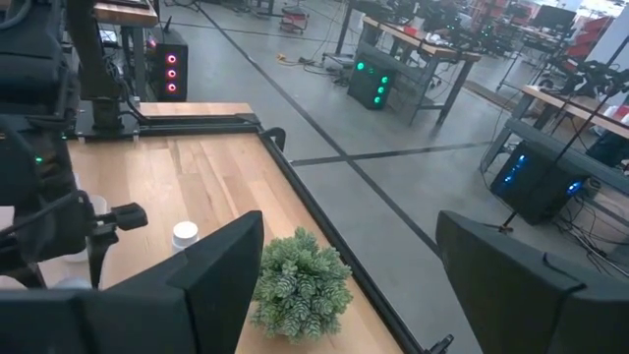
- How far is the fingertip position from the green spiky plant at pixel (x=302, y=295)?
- Around 310 mm to the green spiky plant at pixel (x=302, y=295).
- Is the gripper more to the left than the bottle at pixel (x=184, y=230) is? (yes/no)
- No.
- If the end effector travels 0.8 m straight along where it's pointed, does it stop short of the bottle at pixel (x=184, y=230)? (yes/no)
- No.
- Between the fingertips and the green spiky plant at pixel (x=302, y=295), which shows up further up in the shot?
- The fingertips are further up in the shot.
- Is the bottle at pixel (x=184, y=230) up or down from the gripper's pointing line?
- For pointing at the bottle at pixel (x=184, y=230), the required vertical shift in the gripper frame is down.
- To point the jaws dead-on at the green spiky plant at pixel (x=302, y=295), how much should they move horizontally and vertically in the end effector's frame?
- The alignment correction needed for the green spiky plant at pixel (x=302, y=295) in the gripper's frame is 25 mm left and 221 mm down.
